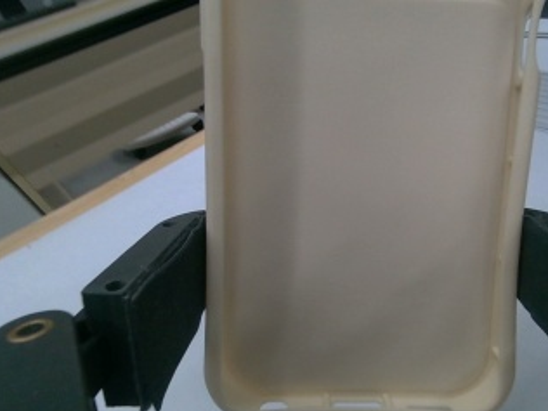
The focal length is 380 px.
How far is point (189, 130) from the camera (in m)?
2.001
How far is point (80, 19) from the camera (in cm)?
109.0
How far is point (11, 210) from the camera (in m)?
1.177
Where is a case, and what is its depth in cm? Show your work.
Pixel: (371, 92)
Endpoints: (208, 207), (522, 207)
Size in the image = 522 − 208 = 314 px
Physical size ≈ 7.3 cm
Distance from the camera = focal length × physical size / size in the image = 380 × 7.3 / 314 = 8.8 cm
